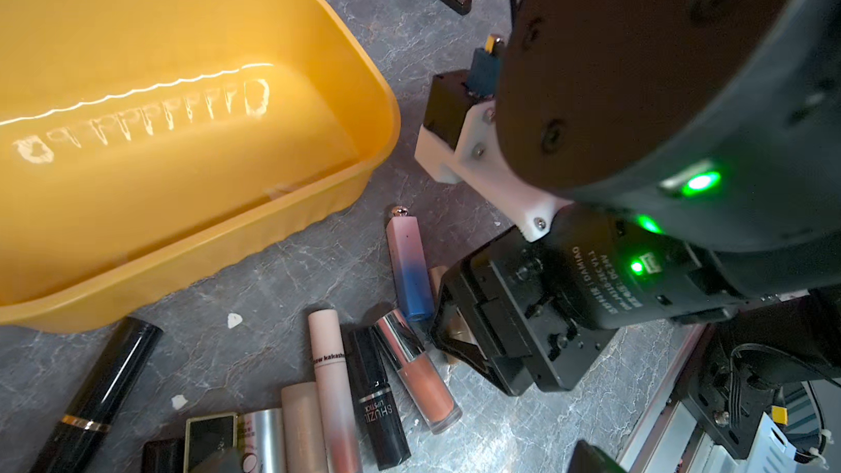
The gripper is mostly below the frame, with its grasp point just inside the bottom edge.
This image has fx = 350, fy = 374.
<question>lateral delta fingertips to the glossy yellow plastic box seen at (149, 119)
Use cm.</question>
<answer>left 17.5</answer>
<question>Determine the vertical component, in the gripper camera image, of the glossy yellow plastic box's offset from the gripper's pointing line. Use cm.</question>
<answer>up 6.6</answer>
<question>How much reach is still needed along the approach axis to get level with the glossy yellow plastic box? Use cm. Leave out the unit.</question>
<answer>19.3</answer>
